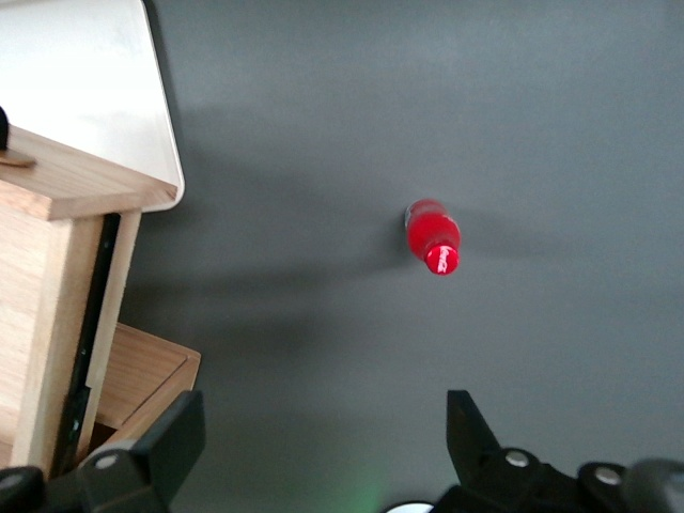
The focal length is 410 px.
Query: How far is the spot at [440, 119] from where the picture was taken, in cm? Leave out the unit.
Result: 49.0
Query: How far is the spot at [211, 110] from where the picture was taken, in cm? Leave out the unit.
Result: 51.1
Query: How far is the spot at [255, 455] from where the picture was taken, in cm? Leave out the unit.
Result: 64.8
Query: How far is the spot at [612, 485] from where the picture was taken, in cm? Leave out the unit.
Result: 8.6
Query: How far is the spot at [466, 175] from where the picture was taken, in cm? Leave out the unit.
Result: 50.5
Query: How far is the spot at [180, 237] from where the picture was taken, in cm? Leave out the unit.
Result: 56.0
